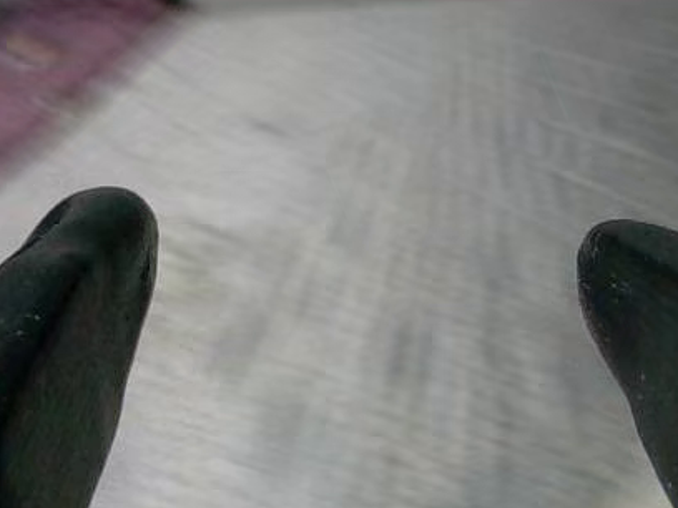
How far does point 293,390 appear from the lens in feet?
1.925

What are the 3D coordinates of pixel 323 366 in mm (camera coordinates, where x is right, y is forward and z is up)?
(-14, 606, -98)

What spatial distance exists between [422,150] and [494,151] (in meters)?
0.091

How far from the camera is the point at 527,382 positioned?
21.96 inches

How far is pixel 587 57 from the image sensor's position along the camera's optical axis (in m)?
1.012

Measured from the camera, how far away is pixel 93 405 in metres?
0.080

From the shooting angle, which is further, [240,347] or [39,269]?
[240,347]

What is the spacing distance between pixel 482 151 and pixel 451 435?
0.424 m

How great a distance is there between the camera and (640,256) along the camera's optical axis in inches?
3.43

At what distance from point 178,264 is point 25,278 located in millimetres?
695

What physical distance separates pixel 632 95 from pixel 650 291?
92.4 cm

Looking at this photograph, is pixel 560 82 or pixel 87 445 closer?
pixel 87 445

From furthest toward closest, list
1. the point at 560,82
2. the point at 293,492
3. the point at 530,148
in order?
the point at 560,82 > the point at 530,148 > the point at 293,492

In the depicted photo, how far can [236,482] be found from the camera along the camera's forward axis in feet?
1.724

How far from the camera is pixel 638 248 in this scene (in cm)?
8.8

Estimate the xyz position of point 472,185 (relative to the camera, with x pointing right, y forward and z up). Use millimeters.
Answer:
(158, 792, 82)

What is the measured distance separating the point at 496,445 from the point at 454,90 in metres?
0.611

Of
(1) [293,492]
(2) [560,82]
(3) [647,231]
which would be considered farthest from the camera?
(2) [560,82]

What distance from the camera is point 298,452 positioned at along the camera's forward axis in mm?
538

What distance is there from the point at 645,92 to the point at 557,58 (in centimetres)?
16.2

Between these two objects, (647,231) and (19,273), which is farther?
(647,231)

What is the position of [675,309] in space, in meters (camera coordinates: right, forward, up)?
(0.039, 0.079, -0.006)

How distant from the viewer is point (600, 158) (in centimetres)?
80.1
